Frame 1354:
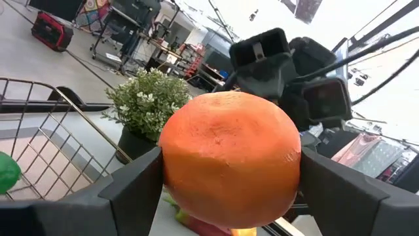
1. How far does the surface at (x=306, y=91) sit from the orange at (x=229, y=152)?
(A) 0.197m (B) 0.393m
A
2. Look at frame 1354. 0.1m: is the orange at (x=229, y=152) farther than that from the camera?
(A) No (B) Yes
A
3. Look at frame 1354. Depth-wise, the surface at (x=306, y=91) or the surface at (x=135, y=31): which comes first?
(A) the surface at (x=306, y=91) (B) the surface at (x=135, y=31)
A
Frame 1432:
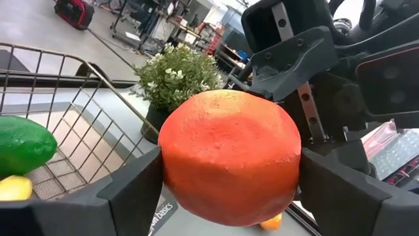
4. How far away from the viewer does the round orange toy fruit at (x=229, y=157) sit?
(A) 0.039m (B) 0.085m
B
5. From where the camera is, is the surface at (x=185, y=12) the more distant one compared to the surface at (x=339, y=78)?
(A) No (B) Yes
B
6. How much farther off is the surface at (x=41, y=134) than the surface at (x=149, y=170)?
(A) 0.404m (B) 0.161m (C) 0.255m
B
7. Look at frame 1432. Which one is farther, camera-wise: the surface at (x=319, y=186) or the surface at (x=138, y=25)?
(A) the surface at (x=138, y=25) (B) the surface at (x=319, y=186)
A
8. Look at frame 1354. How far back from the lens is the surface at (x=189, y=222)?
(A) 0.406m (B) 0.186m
A
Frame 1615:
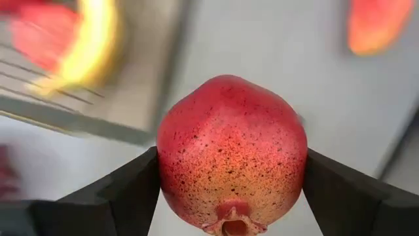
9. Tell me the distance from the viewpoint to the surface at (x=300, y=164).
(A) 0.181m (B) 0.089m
B
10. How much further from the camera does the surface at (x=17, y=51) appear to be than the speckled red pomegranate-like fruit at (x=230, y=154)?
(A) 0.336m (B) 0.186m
B
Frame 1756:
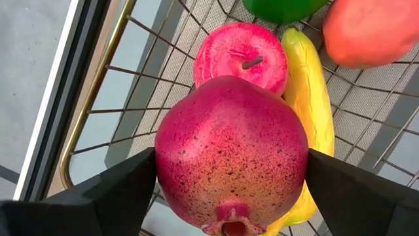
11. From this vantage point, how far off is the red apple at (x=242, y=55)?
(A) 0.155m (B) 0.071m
A
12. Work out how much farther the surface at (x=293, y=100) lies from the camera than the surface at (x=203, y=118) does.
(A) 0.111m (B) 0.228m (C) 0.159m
A
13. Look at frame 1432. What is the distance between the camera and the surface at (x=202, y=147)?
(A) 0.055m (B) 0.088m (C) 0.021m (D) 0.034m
B
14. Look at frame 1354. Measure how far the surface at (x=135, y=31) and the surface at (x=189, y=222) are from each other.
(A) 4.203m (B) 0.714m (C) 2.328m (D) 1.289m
A
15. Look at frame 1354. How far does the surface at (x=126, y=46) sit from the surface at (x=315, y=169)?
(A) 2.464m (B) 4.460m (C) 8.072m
B
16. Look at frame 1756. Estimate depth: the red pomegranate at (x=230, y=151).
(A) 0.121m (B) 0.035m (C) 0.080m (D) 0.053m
C
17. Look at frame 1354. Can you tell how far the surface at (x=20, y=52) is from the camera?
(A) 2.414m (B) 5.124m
A
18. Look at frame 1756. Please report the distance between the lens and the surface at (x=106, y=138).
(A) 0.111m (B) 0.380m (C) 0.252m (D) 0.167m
C
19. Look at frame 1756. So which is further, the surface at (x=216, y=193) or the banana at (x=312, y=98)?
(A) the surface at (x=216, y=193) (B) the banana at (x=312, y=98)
B
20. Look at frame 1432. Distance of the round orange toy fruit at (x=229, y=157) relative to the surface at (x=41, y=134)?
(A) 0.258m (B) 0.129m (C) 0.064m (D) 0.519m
A
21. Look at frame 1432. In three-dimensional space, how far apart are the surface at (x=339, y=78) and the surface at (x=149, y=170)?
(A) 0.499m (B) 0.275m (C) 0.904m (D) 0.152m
D
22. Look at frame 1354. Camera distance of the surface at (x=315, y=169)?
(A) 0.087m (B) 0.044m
A
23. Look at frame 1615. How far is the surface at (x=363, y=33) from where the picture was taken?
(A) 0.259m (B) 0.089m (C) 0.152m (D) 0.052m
A
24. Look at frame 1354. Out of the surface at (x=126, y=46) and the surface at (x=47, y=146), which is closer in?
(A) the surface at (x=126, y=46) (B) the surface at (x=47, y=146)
B
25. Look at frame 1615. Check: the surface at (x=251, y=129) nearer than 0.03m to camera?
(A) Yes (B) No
B
